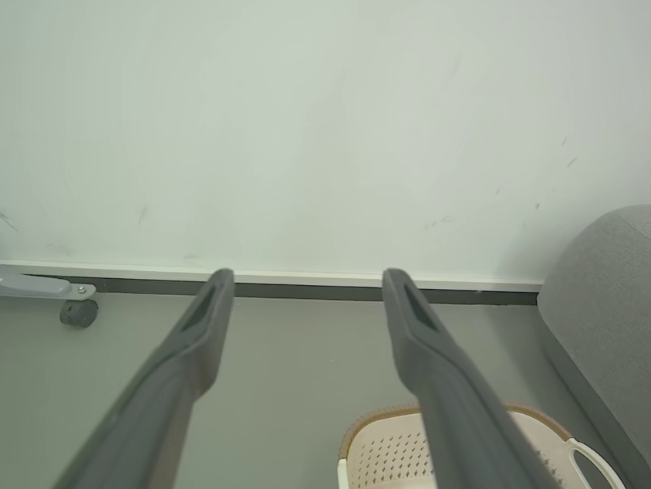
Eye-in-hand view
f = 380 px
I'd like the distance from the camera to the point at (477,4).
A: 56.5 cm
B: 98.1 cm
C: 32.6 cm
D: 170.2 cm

A

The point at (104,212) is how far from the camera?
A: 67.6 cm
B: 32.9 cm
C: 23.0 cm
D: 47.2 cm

A

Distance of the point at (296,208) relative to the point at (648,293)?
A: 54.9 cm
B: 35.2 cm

A

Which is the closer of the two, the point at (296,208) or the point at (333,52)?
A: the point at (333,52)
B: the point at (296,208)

A

